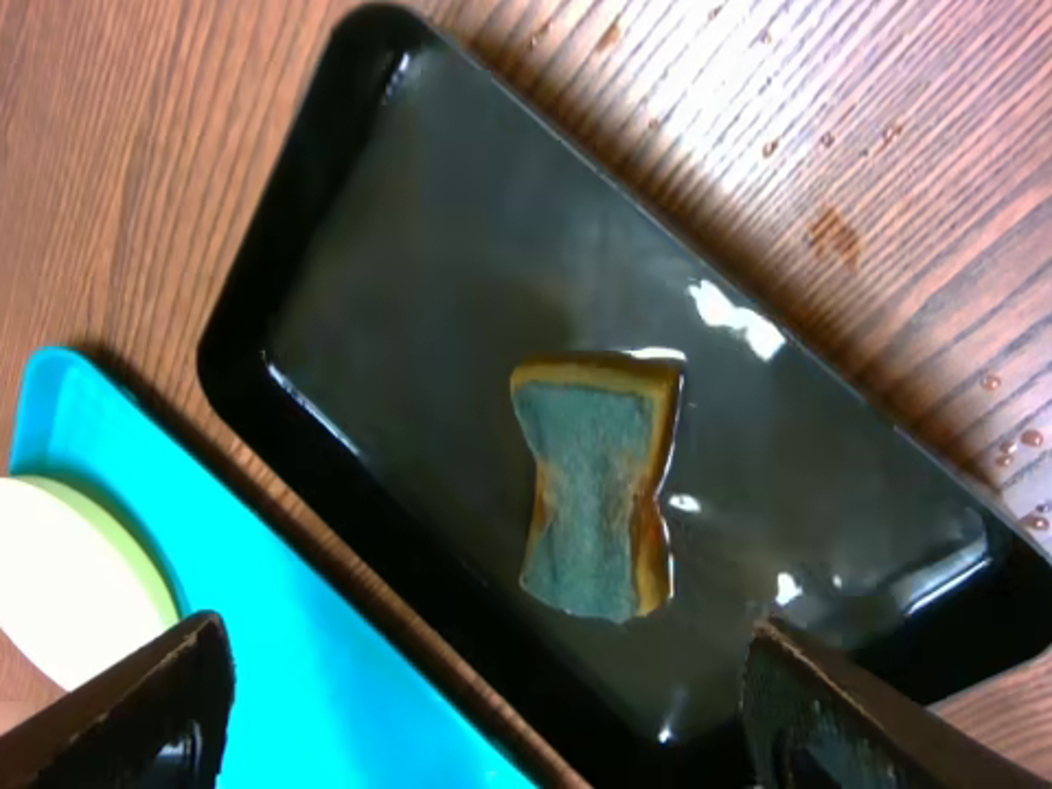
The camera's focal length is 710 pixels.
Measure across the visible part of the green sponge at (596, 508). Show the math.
True size ≈ 9.7 cm
Edge pixels: (596, 353), (596, 616)
Size in pixels = 616 - 353 = 263 px
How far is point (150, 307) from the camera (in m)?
0.370
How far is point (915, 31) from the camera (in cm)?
18.6
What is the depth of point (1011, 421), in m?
0.206
